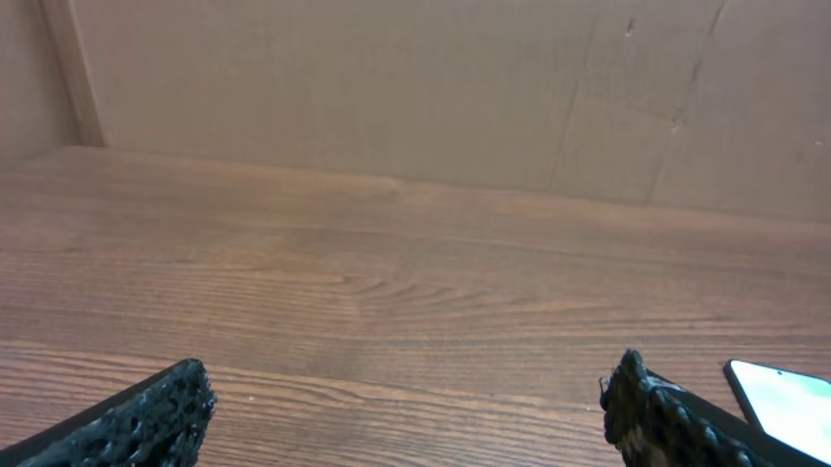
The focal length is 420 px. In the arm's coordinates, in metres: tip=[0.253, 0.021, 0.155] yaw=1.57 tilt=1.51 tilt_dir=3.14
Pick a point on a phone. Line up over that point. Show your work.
Phone: at (783, 396)
Spot straight below the gripper: below the image
Error right in the image ≈ 0.288 m
Error up in the image ≈ 0.144 m
Image right, in the arm's axes = (cos(yaw), sin(yaw)) = (cos(1.57), sin(1.57)) = (0.001, 1.000)
Image up, in the arm's axes = (-sin(yaw), cos(yaw)) = (-1.000, 0.001)
Move = error right × image right + error up × image up = 0.288 × (0.001, 1.000) + 0.144 × (-1.000, 0.001) = (-0.144, 0.288) m
Target = tip + move = (0.253, 0.021) + (-0.144, 0.288) = (0.109, 0.309) m
Length of the move = √((-0.144)² + 0.288²) = 0.322 m
Lined up before moving (within 0.02 m)? 0.322 ≥ 0.02, so no
